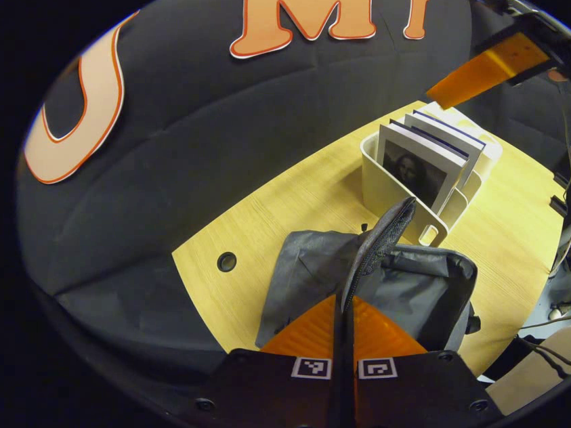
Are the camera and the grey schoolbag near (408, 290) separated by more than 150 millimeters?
yes
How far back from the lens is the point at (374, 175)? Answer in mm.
375 millimeters
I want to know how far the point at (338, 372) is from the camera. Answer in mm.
63 millimeters
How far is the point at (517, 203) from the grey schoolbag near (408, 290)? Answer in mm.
468 millimeters
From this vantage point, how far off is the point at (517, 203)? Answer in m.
0.344 meters
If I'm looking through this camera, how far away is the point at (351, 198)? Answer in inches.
20.5 inches
